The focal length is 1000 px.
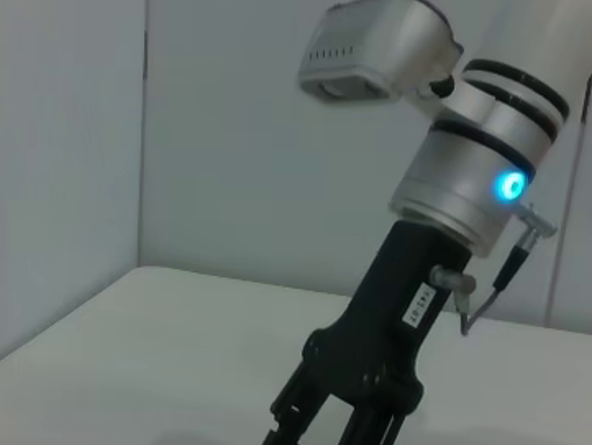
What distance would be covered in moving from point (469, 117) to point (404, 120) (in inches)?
16.54

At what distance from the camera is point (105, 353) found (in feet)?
2.534

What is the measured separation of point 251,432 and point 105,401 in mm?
108

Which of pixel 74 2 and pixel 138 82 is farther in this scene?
pixel 138 82

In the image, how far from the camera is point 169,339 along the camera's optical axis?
81.5 centimetres

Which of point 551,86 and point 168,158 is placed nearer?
point 551,86

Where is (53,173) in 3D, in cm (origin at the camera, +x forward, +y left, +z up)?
(78.7, 19.3, 4.0)

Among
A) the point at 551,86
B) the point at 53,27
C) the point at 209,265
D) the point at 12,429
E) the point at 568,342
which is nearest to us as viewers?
the point at 551,86

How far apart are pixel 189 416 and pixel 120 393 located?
0.197ft

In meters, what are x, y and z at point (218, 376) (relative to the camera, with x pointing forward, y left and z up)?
(0.753, 0.058, -0.118)

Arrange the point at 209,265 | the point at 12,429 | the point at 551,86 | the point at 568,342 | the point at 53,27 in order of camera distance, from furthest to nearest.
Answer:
the point at 209,265 → the point at 568,342 → the point at 53,27 → the point at 12,429 → the point at 551,86

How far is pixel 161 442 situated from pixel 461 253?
0.837ft

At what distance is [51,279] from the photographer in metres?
0.812

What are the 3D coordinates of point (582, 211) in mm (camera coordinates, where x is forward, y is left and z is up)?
(898, -247, 9)

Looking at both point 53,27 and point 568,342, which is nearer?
point 53,27

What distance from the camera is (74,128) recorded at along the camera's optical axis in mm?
813

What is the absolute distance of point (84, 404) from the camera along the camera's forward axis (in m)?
0.686

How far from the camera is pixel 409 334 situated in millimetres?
500

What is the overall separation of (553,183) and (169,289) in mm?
355

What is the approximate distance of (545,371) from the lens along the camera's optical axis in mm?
825

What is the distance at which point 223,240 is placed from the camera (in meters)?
0.981

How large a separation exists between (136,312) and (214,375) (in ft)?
0.458

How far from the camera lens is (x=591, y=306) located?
3.016 feet
